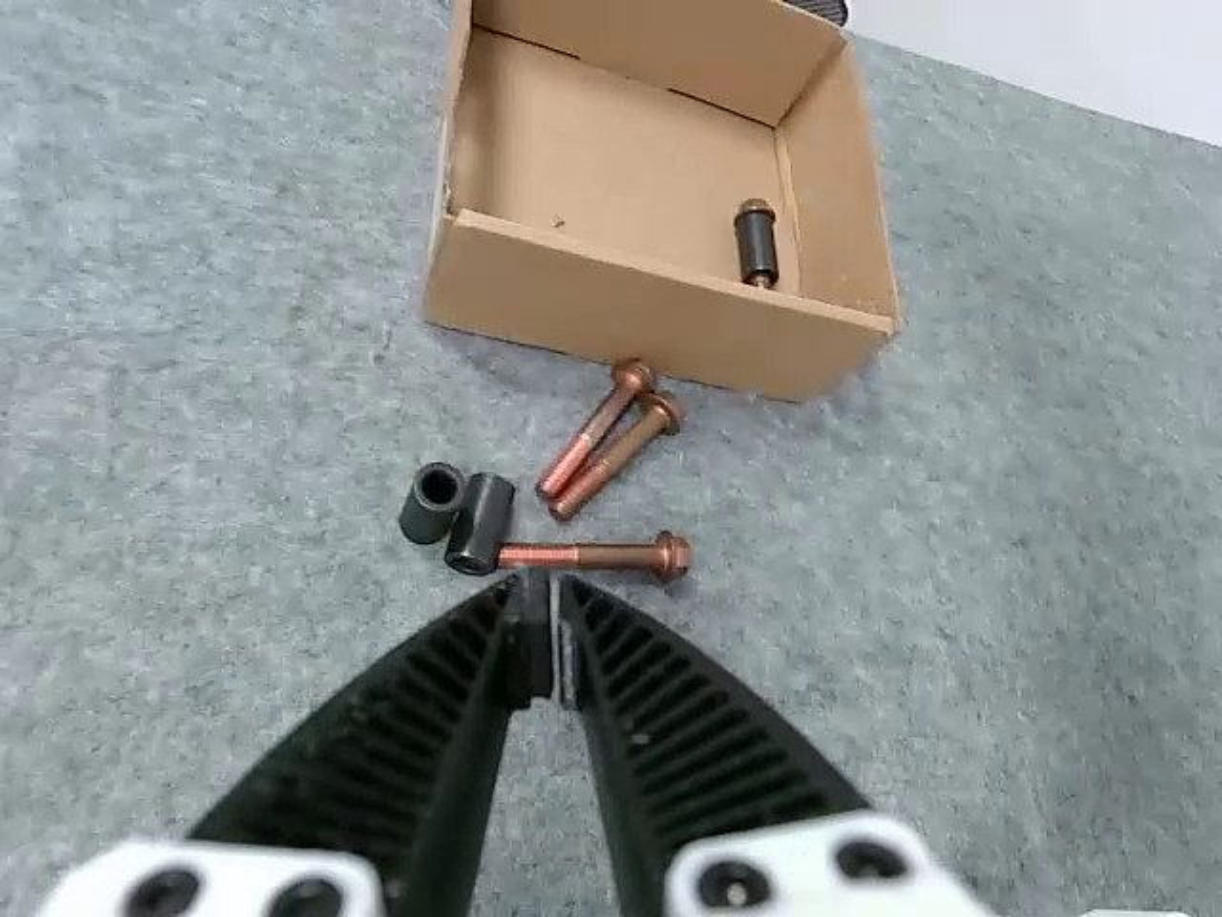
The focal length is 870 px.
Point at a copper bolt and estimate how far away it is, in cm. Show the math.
Pixel: (669, 558)
Opposite edges: (499, 556), (690, 556)
Apparent size = 690 - 499 = 191 px
True size ~ 7.0 cm
Depth = focal length * true size / apparent size = 870 * 7.0 / 191 = 31.9 cm
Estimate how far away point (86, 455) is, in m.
0.28
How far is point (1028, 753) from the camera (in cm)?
33.7
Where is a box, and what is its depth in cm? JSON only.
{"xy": [613, 125], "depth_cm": 41.6}
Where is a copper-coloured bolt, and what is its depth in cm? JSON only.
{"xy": [634, 377], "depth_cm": 34.3}
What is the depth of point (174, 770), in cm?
24.8
